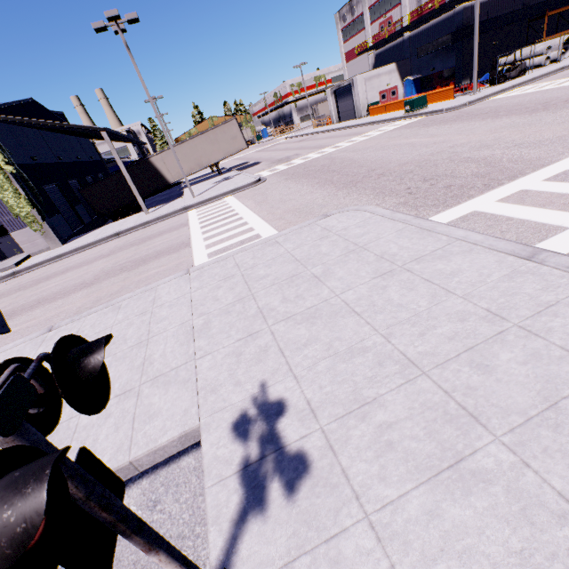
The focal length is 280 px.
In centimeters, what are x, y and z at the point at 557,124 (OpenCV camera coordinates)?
(1004, -590, 1045)

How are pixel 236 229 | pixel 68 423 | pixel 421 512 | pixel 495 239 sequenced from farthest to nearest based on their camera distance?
pixel 236 229 → pixel 495 239 → pixel 68 423 → pixel 421 512

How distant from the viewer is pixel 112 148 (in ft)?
58.1

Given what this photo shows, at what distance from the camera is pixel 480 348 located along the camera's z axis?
3.12 m

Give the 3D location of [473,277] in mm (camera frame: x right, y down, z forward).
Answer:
(2757, -97, 4152)

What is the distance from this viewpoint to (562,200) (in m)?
5.79

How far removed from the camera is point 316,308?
182 inches

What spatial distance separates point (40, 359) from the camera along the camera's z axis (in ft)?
4.22

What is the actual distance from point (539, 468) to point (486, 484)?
403 mm

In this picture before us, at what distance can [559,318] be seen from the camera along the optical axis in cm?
315

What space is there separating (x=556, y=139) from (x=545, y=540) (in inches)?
468

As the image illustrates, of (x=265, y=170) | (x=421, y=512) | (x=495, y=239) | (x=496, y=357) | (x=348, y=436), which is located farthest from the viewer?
(x=265, y=170)

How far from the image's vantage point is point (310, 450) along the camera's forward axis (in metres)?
2.72

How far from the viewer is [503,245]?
456 cm

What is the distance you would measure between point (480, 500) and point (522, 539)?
261mm

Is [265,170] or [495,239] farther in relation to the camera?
[265,170]

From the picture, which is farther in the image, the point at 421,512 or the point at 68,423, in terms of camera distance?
the point at 68,423

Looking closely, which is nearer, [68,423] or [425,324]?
[425,324]

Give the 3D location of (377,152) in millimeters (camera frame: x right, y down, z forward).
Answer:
(5220, -7418, 15984)

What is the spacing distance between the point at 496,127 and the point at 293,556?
16880mm

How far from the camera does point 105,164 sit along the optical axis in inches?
1458

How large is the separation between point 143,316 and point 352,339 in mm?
4688

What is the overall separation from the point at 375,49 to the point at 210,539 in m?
55.7
